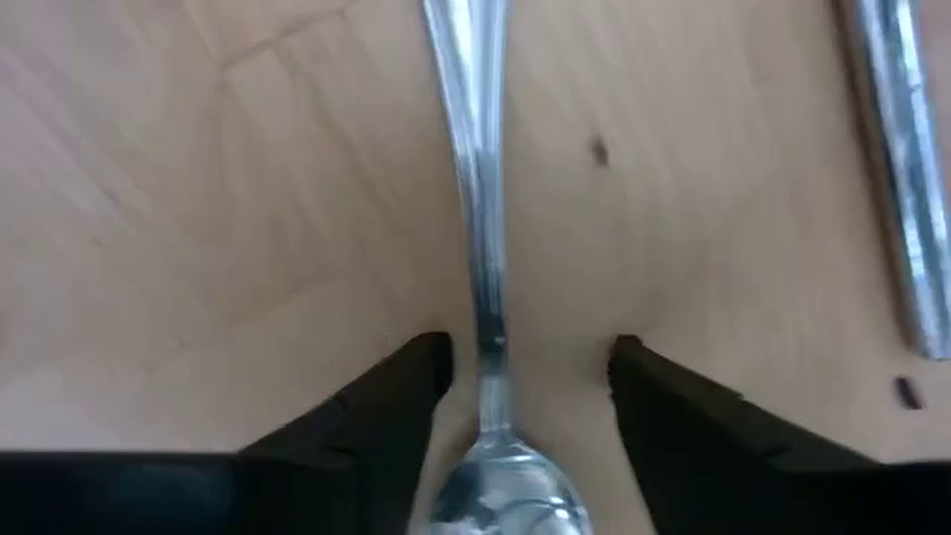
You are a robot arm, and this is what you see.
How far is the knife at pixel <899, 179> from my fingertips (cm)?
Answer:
7.9
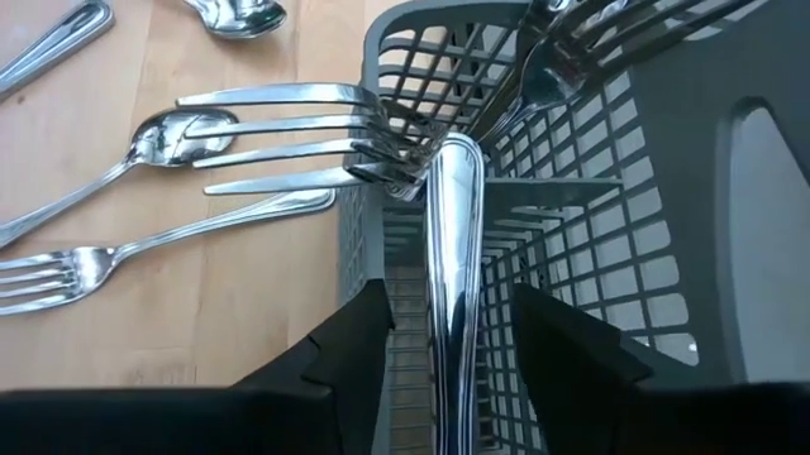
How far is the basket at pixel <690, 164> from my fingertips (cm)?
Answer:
7.8
